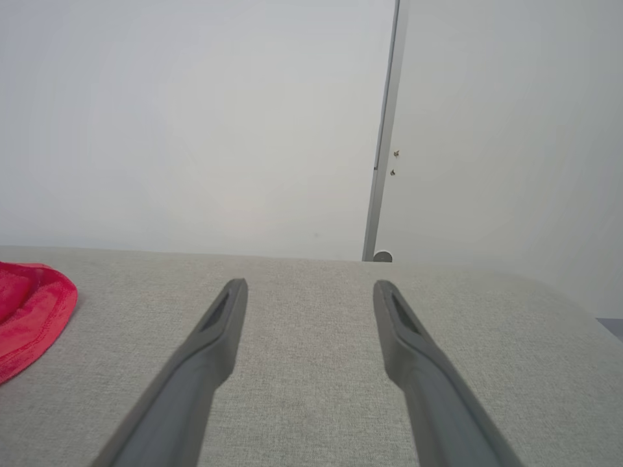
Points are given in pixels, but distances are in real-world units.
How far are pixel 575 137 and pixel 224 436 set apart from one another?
2.625 ft

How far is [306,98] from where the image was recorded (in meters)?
0.554

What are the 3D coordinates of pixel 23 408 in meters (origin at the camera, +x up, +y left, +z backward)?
(-0.120, 0.198, -0.201)

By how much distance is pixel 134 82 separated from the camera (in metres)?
0.539

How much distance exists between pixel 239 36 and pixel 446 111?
0.390 meters

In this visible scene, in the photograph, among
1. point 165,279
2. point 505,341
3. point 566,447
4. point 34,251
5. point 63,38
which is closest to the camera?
point 566,447

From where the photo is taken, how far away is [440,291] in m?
0.378

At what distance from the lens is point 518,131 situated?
0.639 metres

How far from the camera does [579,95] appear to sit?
24.16 inches

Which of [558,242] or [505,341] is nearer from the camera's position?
[505,341]

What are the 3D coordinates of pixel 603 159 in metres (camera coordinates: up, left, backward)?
(0.151, -0.597, -0.656)

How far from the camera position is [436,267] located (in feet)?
1.468

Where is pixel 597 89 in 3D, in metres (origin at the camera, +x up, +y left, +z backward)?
(0.273, -0.539, -0.610)

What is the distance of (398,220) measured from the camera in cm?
70.4

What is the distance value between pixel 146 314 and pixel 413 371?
0.293 metres

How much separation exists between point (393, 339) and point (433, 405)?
21 mm

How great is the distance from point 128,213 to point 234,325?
0.633 meters

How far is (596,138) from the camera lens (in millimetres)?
643

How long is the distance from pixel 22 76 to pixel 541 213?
40.10 inches

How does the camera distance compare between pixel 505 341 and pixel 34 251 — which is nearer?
pixel 505 341

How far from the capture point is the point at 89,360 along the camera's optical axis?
9.54 inches

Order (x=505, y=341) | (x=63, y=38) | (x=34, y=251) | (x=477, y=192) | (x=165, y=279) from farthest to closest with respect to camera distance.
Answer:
(x=477, y=192) > (x=63, y=38) > (x=34, y=251) > (x=165, y=279) > (x=505, y=341)

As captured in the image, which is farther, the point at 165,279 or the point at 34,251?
the point at 34,251
